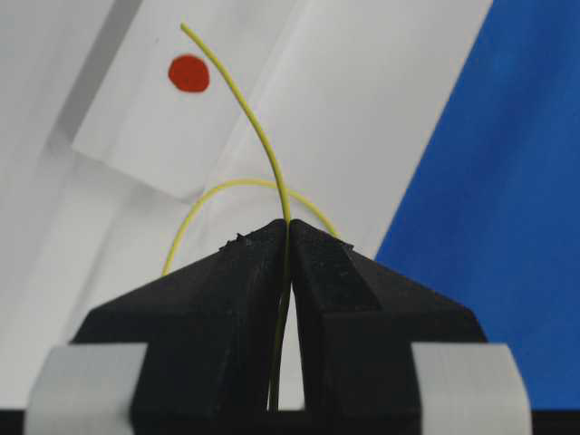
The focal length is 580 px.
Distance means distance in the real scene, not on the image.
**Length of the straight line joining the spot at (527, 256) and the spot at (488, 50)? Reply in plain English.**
The distance of the spot at (527, 256) from the spot at (488, 50) is about 0.105 m.

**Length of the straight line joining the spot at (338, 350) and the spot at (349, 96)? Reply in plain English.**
The distance of the spot at (338, 350) from the spot at (349, 96) is about 0.206 m.

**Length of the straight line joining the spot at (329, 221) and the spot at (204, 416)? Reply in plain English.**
The distance of the spot at (329, 221) from the spot at (204, 416) is about 0.209 m.

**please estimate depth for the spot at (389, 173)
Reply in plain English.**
The spot at (389, 173) is at a depth of 0.270 m.

